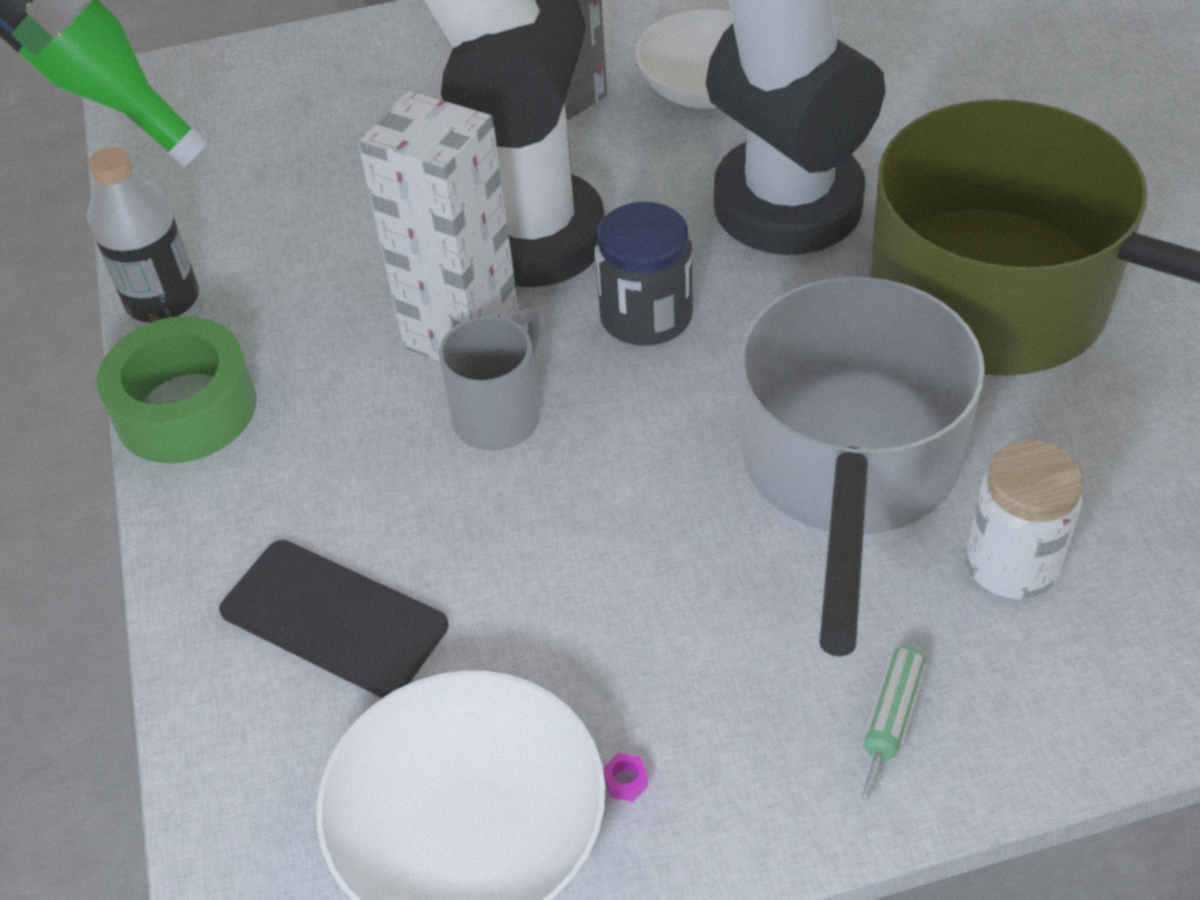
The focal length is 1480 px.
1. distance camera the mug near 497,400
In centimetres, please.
108.8
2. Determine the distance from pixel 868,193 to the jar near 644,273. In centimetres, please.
27.7
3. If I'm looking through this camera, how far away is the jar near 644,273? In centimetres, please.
113.1
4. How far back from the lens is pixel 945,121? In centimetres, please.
119.5
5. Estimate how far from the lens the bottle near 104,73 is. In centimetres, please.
118.3
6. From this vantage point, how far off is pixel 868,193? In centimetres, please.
129.8
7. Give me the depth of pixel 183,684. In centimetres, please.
101.1
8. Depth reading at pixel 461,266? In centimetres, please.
109.1
